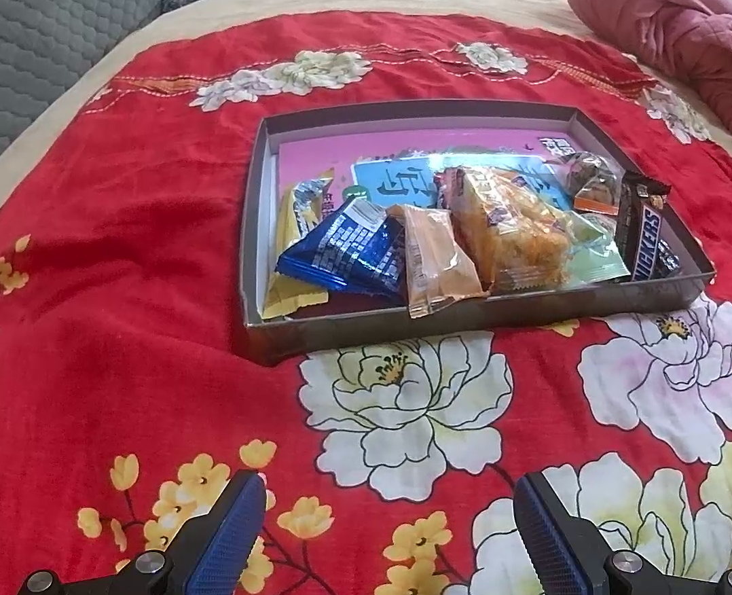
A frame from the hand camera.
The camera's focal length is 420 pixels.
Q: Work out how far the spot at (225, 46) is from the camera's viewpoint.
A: 52.0 centimeters, roughly.
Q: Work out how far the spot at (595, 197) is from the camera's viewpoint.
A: 26.2 centimeters, roughly.
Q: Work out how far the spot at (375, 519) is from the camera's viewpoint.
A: 16.1 centimeters, roughly.
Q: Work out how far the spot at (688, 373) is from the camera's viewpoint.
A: 20.1 centimeters, roughly.
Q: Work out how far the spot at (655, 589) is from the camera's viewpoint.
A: 5.0 centimeters, roughly.
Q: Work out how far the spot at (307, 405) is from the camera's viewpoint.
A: 19.4 centimeters, roughly.
